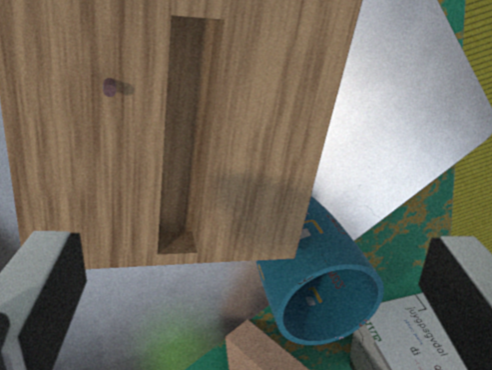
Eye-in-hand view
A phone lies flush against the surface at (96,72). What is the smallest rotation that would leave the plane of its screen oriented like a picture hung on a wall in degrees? 90
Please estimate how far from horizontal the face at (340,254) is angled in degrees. 90
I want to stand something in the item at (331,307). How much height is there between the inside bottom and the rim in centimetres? 6
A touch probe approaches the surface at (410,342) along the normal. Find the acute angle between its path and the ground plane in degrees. 0
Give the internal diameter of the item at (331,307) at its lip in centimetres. 5
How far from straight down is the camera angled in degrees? 36
